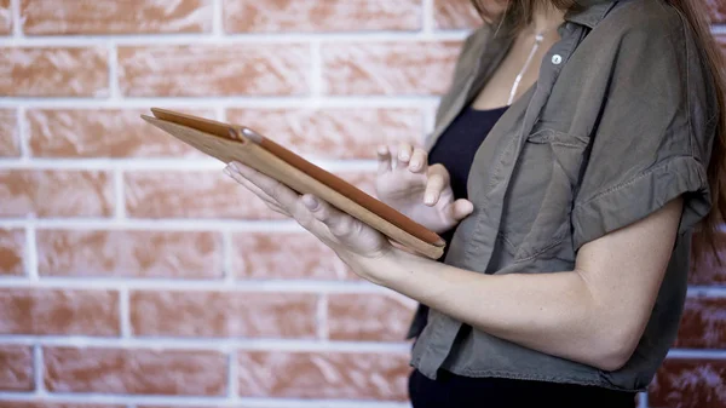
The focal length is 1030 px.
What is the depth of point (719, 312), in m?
1.042
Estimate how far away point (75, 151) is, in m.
1.105
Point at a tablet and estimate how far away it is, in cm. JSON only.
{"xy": [297, 176], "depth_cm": 69.8}
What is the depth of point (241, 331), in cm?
111.5
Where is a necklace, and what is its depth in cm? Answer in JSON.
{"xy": [526, 64], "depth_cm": 95.5}
